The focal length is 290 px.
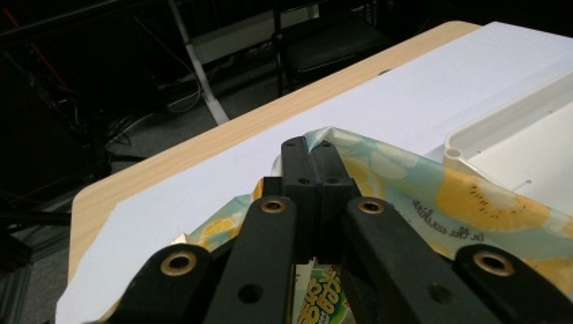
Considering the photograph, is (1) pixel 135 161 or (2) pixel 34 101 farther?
(1) pixel 135 161

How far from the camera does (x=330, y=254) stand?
88mm

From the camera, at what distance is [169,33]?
1.67 meters

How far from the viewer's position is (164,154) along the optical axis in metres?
0.47

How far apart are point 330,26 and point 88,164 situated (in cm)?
126.6

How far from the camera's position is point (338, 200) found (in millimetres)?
84

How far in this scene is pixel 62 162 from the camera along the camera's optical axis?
4.193ft

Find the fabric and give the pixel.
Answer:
[406,182]

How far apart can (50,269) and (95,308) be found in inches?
42.17

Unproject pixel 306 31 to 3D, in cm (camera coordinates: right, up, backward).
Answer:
(8.3, 56.2, -125.8)

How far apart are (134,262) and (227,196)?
12.1 cm

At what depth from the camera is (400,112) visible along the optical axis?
40.7cm

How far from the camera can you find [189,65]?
1817 millimetres

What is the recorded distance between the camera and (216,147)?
0.45m

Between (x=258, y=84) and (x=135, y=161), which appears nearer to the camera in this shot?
(x=135, y=161)

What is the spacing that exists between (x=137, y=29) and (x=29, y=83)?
697 millimetres

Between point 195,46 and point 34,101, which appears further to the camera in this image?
point 195,46

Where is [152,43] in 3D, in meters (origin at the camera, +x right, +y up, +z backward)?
(-0.779, 0.686, -1.688)
